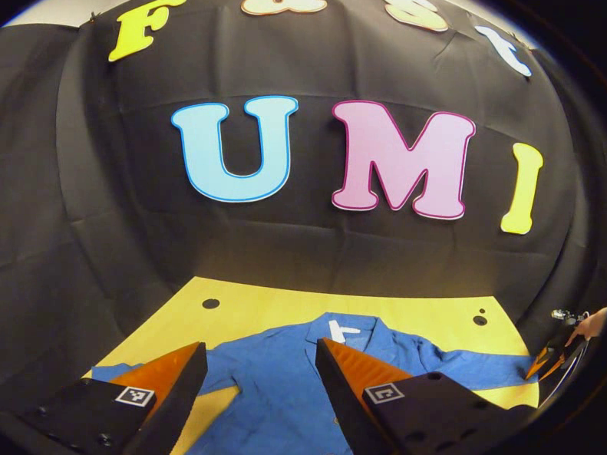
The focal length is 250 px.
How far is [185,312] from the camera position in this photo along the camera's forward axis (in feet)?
2.050

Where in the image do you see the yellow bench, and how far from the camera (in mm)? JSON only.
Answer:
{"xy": [258, 312], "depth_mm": 663}

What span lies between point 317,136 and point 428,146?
0.266m

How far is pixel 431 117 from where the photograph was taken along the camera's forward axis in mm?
462

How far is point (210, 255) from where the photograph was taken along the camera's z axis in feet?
2.419

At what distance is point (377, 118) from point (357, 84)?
101mm

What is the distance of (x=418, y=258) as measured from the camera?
2.128 ft

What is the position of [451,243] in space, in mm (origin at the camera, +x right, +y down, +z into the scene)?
(428, 44, 610)

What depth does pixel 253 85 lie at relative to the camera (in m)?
0.482

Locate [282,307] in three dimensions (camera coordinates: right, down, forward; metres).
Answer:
(-0.056, 0.269, 0.694)

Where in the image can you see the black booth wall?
[20, 209]

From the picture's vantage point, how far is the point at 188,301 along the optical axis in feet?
2.237

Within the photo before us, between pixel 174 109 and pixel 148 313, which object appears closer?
pixel 174 109

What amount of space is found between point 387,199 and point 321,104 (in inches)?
11.61

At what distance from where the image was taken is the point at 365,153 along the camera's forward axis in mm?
529

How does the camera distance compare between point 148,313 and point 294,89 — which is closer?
point 294,89

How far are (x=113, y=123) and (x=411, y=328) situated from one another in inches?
45.21

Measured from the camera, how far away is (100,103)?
0.496 m
